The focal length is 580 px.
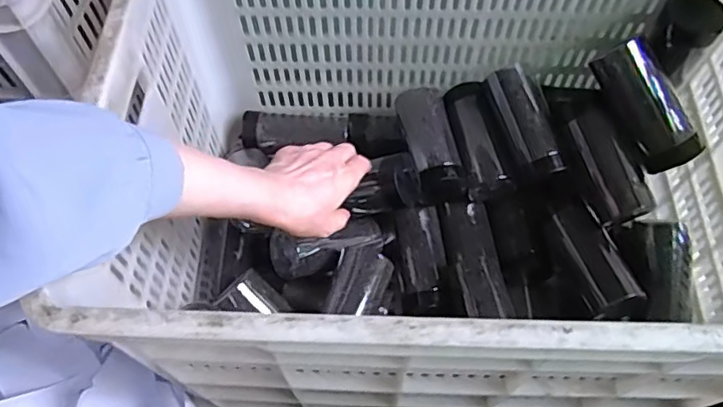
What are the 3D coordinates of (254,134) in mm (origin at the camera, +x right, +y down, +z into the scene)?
(-150, -97, 815)

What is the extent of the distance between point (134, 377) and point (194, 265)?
14.3cm

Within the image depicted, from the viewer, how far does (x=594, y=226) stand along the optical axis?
0.658 meters

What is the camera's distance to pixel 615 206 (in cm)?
62.9

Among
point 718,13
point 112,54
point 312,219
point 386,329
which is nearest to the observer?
point 386,329

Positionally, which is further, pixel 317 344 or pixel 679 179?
pixel 679 179

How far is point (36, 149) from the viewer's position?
30.8cm

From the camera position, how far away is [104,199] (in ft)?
1.138

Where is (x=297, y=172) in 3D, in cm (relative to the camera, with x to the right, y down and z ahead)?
(-6.0, -2.8, 54.0)

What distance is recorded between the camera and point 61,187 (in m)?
0.322

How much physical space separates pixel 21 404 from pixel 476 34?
0.631 metres

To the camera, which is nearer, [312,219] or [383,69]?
[312,219]

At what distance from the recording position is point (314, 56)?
727 mm

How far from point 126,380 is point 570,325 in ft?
1.695

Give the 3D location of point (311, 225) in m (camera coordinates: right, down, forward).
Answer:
(-0.046, 0.020, 0.538)

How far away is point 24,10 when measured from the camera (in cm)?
53.9

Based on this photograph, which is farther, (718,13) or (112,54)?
(718,13)

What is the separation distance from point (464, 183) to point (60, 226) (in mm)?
460

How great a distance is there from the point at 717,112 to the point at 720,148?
0.140 ft

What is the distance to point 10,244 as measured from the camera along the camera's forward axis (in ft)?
1.018

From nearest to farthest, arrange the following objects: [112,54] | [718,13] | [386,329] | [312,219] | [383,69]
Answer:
[386,329] < [112,54] < [312,219] < [718,13] < [383,69]

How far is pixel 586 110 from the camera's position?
645 millimetres

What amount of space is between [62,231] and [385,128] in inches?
20.60
